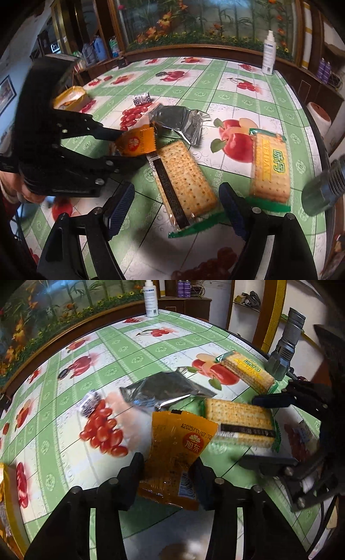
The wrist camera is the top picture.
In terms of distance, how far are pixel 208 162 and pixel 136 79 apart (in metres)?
0.375

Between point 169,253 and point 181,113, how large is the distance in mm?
172

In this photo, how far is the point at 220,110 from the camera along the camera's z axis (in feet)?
0.702

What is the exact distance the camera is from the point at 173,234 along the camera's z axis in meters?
0.108

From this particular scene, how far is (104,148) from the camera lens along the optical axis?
0.193 m

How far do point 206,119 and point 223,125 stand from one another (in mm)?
29

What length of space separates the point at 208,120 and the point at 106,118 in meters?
0.208

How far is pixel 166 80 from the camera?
0.332m

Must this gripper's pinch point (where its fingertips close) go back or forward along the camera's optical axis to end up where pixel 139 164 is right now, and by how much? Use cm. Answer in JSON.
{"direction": "forward", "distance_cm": 3.5}

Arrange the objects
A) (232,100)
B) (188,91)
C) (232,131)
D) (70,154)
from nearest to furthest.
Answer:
(70,154)
(232,131)
(232,100)
(188,91)

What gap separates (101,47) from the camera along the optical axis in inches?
43.00

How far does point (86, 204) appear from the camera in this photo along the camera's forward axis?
13.4cm

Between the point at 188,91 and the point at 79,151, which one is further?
the point at 188,91

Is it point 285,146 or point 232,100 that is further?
point 232,100

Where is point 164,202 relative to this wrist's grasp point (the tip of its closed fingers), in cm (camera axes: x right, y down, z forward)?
(-1.2, 1.3, -1.5)

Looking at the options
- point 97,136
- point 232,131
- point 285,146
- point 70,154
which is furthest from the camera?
point 232,131

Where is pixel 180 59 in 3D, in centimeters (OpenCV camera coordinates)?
(1.6, -38.0, 47.1)

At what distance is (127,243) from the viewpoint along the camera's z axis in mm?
104

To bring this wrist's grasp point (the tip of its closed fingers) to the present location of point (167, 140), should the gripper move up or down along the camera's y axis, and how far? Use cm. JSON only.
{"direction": "up", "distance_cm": 4.7}

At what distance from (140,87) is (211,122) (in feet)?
0.755

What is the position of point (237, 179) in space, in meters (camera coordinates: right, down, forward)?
(0.069, 0.035, 0.135)

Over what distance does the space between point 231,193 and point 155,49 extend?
138.4 centimetres

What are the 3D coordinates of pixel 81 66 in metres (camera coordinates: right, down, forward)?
(-1.405, -1.214, 1.303)

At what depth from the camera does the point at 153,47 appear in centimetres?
102.1

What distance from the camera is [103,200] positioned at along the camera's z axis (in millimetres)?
137

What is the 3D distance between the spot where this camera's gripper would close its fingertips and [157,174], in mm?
23

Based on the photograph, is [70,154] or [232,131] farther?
[232,131]
